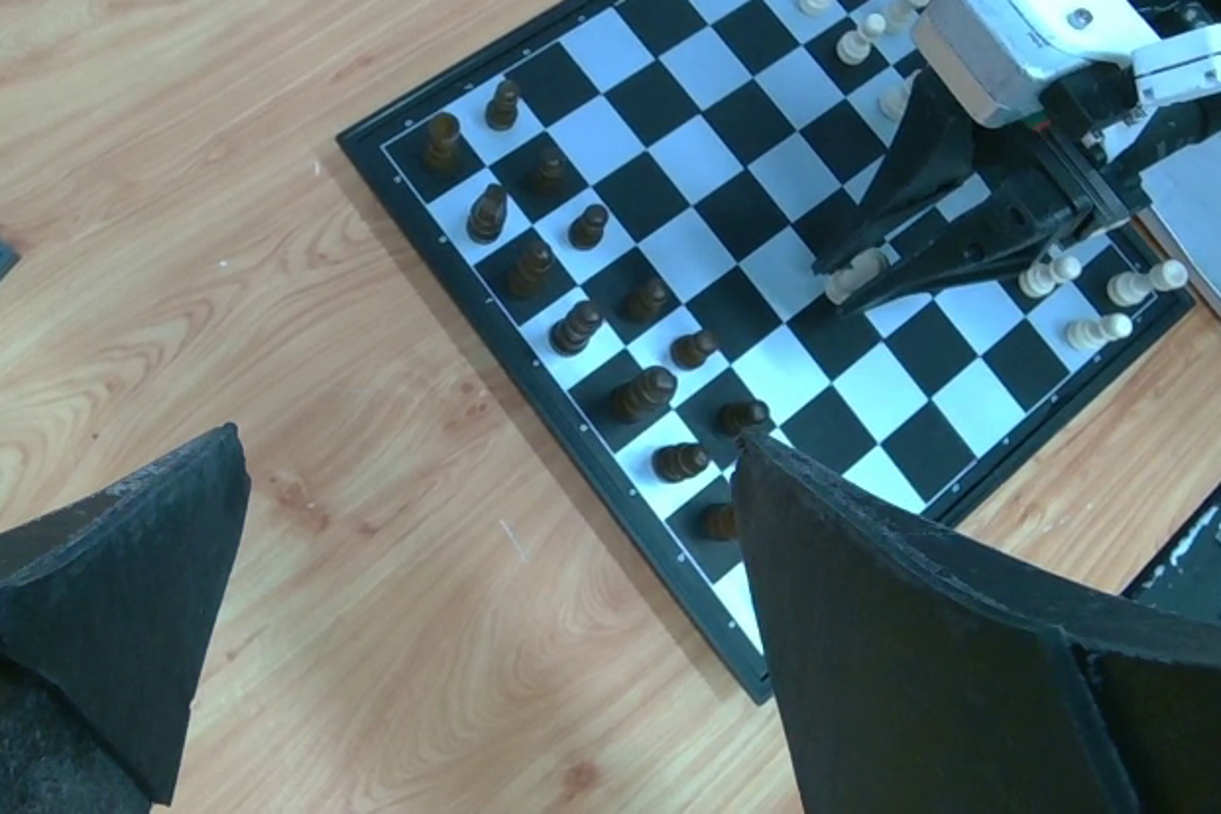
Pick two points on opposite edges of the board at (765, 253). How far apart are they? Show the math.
Actual size ≈ 31.4 cm
Endpoints: (557, 6), (976, 504)
Size in pixels = √((976 - 557)² + (504 - 6)²) = 651 px
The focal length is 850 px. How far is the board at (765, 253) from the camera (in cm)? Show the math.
Distance from the camera = focal length · actual size / size in pixels = 850 · 31.4 / 651 = 41.0 cm
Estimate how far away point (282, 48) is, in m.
0.42
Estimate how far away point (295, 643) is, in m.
0.36
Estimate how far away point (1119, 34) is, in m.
0.23
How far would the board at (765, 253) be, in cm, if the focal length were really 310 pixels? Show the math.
Distance from the camera = focal length · actual size / size in pixels = 310 · 31.4 / 651 = 15.0 cm
